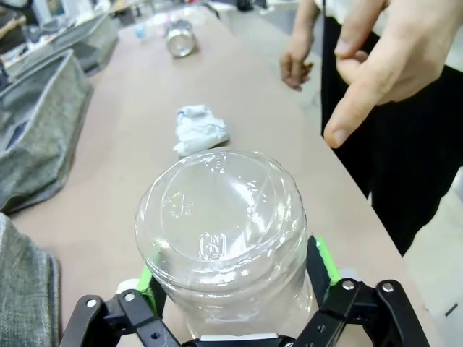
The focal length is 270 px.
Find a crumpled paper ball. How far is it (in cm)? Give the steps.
Location: (199, 129)
Endpoints: (176, 134), (220, 119)
Apparent size = sqrt((220 - 176)^2 + (134 - 119)^2) = 46 px
True size: about 4.5 cm
Distance = focal length * true size / apparent size = 270 * 4.5 / 46 = 26.4 cm
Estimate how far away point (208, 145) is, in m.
0.251
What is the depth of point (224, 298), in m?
0.092
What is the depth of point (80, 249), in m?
0.208
